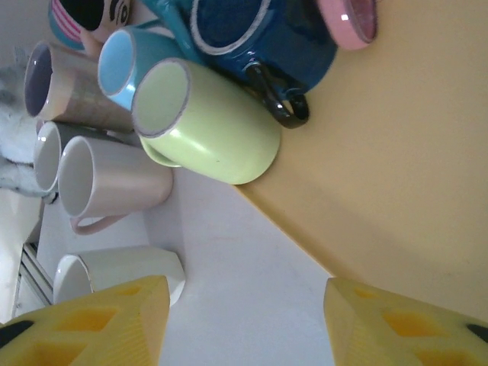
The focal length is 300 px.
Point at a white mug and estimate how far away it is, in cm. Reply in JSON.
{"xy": [109, 179], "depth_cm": 28.1}
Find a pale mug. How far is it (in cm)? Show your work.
Location: (62, 91)
Edges: (75, 123), (86, 57)
Size in pixels = sqrt((86 - 75)^2 + (123 - 57)^2) = 67 px
Real size ≈ 7.7 cm
Depth = focal length * real size / size in pixels = 300 * 7.7 / 67 = 34.5 cm
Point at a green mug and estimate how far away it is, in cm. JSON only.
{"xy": [197, 122], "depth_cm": 19.5}
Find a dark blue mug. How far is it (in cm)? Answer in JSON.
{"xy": [275, 45], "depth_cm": 19.4}
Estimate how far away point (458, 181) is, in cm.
18.6
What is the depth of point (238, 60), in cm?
20.0
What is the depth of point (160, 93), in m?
0.203
